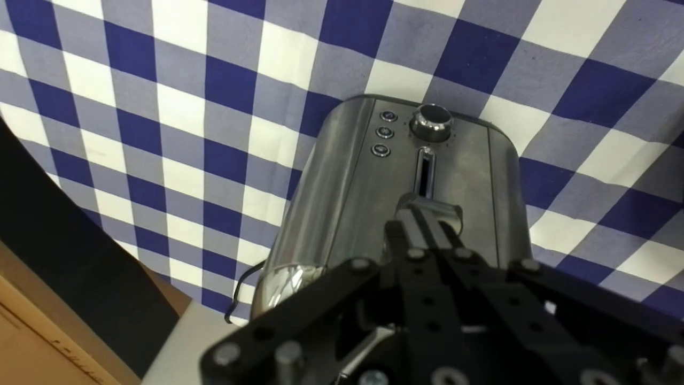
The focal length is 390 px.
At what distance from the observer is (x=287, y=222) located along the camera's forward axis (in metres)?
0.217

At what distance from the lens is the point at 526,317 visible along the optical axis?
3.68 inches

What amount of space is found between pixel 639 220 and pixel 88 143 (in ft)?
1.685

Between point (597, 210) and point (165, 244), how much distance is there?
458 mm

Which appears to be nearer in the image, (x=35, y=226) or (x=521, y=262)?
(x=521, y=262)

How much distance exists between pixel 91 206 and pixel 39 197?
0.295 meters

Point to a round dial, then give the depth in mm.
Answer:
(431, 122), 243 mm

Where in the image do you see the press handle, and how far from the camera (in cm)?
(433, 204), 17.7 cm

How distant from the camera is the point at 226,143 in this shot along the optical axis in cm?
36.6

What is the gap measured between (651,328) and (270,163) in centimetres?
31.4

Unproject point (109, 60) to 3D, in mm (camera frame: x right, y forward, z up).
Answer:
(-202, 340, 116)

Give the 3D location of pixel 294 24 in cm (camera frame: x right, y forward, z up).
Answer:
(-3.5, 28.3, 12.3)

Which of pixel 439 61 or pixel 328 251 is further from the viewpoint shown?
pixel 439 61

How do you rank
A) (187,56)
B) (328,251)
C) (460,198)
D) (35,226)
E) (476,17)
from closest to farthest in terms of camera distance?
(328,251), (460,198), (476,17), (187,56), (35,226)

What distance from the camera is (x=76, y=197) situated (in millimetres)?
467

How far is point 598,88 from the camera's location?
0.260m

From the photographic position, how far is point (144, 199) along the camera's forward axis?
1.453ft

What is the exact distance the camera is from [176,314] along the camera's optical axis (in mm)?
955

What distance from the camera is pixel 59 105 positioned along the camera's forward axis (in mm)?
386
